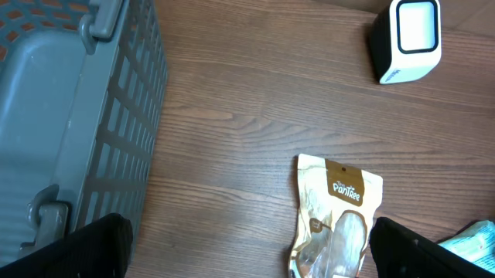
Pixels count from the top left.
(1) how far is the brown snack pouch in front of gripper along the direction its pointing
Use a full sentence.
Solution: Along the gripper's pointing direction, the brown snack pouch lies ahead of the fingertips by 9.1 inches.
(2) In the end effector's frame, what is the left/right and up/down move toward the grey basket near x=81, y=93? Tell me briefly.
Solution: Shift 4.1 inches to the left and 1.2 inches up.
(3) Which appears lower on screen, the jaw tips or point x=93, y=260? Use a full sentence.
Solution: Point x=93, y=260 is lower in the shot.
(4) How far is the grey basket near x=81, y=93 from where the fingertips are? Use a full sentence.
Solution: The separation between the fingertips and the grey basket measures 5.3 inches.
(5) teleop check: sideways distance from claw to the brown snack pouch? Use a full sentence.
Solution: The left-right offset of the brown snack pouch with respect to the end effector is 5.4 inches to the right.
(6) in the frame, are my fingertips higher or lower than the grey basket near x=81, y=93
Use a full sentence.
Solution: In the frame, the fingertips appear lower than the grey basket near x=81, y=93.
